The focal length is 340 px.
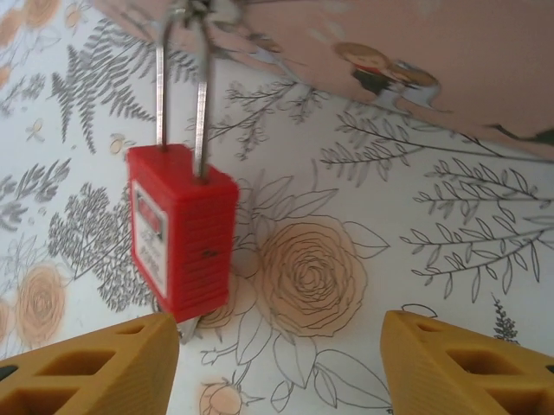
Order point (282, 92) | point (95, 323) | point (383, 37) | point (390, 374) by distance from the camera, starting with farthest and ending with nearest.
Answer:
point (95, 323), point (282, 92), point (390, 374), point (383, 37)

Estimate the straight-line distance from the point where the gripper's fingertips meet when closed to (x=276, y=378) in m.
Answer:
0.031

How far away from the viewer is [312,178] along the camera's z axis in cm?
12.0

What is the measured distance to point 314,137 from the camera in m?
0.123

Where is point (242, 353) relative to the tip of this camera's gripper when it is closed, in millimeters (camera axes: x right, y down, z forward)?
(-13, 18, 28)

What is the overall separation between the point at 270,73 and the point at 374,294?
0.089 m

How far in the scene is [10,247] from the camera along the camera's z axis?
0.194 meters

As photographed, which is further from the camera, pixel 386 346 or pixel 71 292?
pixel 71 292

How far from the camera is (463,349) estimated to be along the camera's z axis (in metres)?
0.071

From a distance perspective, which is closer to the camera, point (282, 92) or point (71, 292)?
point (282, 92)

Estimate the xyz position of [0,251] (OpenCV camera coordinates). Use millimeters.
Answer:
(-163, 26, 198)

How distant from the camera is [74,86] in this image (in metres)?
0.192

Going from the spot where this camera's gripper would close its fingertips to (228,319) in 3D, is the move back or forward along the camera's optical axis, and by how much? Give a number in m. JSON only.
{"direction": "forward", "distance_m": 0.032}

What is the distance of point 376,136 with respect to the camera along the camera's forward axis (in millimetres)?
113

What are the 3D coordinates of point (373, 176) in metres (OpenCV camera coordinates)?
(0.031, -0.010, 0.111)

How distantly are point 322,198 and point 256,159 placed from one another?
3.1 centimetres

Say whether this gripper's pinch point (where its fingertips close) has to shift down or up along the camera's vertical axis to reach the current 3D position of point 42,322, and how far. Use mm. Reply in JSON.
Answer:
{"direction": "down", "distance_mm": 24}

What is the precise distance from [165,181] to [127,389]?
0.167 ft

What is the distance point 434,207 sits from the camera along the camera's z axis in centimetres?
10.2

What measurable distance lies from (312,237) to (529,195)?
0.064 meters

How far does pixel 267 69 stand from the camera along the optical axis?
0.418ft

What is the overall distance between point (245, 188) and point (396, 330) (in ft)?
0.243

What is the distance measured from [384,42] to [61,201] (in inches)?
7.04

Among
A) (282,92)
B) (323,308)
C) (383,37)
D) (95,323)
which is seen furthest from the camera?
(95,323)

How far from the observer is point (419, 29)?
6.1 centimetres

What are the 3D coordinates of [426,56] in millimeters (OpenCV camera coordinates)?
(30, -30, 68)

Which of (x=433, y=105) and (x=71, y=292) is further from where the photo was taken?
(x=71, y=292)
